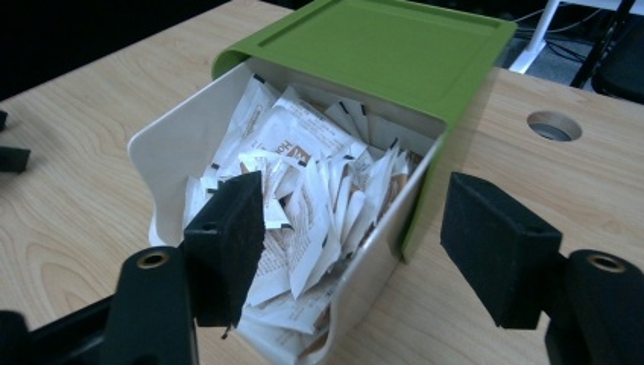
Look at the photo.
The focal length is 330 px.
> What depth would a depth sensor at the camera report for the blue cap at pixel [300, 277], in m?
I don't see the blue cap anywhere in the frame.
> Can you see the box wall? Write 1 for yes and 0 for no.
1
